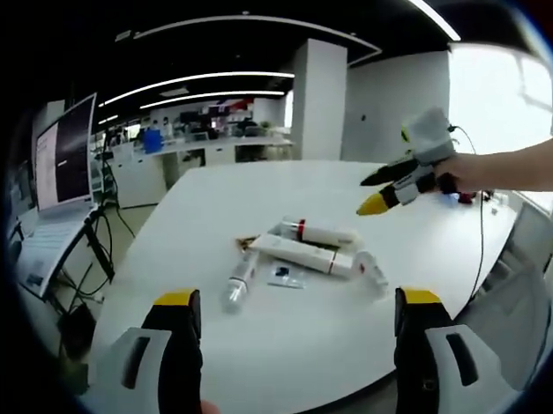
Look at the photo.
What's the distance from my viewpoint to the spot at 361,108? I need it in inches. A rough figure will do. Around 111 inches.
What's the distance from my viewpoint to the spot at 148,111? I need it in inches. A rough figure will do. Around 164 inches.
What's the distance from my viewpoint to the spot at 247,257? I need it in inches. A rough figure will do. Around 12 inches.
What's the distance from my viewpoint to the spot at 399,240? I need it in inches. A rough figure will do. Around 15 inches.
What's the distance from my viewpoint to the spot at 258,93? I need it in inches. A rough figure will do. Around 195 inches.
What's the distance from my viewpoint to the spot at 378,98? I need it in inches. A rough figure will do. Around 94 inches.
